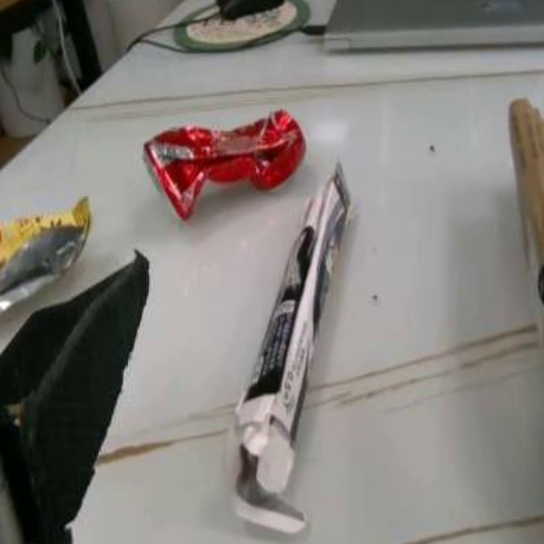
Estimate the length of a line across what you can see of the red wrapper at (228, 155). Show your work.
Physical size ≈ 12.0 cm
Edges: (157, 181), (300, 130)
Size in pixels = √((300 − 157)² + (181 − 130)²) = 152 px
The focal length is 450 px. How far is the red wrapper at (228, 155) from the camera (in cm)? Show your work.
Distance from the camera = focal length × physical size ÷ size in pixels = 450 × 12.0 ÷ 152 = 35.5 cm
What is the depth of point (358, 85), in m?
0.499
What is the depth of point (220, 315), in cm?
29.5
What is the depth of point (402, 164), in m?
0.387
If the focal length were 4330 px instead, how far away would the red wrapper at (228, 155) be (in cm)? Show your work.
Distance from the camera = focal length × physical size ÷ size in pixels = 4330 × 12.0 ÷ 152 = 341.8 cm
